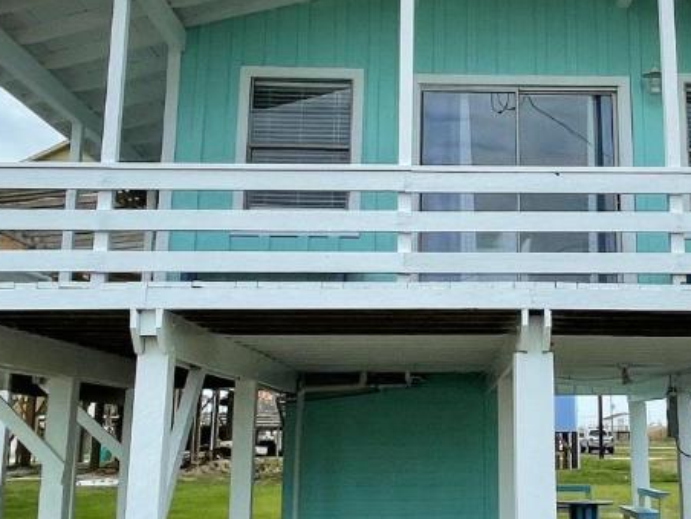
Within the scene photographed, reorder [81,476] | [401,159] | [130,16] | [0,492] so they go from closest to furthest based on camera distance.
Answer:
1. [401,159]
2. [130,16]
3. [0,492]
4. [81,476]

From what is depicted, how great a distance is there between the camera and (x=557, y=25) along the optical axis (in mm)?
9272

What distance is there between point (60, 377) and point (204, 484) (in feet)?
64.3

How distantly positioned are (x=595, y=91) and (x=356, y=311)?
388 centimetres

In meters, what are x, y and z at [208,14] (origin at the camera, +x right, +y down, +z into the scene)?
(-1.27, -2.34, 9.51)

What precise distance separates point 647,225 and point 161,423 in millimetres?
3472

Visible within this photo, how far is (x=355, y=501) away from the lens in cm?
1223

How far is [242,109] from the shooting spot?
9.50m

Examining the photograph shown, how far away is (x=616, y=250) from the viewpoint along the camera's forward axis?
8783 mm

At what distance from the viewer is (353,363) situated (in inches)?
395

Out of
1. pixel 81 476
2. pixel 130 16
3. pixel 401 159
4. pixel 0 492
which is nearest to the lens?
pixel 401 159

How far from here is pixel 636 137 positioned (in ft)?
29.2

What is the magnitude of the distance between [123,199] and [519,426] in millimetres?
11292

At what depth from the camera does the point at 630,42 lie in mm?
9157

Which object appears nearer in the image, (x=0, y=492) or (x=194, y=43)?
(x=194, y=43)

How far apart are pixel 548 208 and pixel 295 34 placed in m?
3.04

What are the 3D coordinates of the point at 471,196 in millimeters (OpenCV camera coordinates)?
(1169, -579, 8901)

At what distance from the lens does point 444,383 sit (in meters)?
12.1

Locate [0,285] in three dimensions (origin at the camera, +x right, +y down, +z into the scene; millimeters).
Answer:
(-2220, 158, 6828)

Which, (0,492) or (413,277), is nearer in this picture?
(413,277)

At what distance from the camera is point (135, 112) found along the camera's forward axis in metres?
11.7

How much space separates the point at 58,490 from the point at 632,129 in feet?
20.0

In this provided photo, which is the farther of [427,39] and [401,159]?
[427,39]
